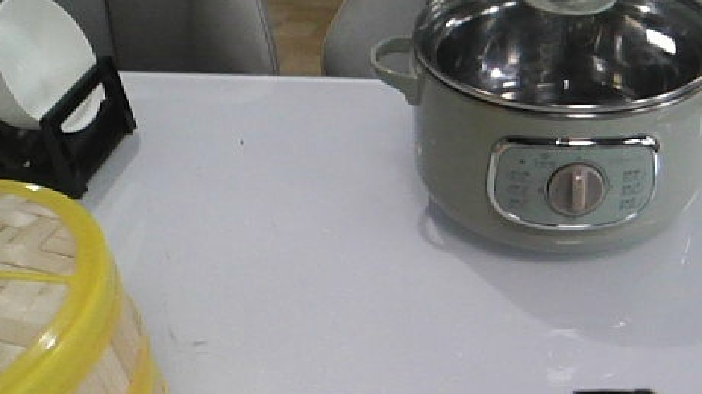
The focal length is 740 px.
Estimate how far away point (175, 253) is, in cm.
61.5
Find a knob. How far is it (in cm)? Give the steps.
Location: (575, 188)
Edge pixels: (548, 189), (605, 189)
Size in pixels = 605 - 548 = 57 px
Physical size ≈ 4.0 cm
Depth = focal length × physical size / size in pixels = 740 × 4.0 / 57 = 51.9 cm
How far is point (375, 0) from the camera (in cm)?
91.5
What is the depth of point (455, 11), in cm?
64.5
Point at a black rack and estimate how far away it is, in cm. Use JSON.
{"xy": [53, 158], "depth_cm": 64.5}
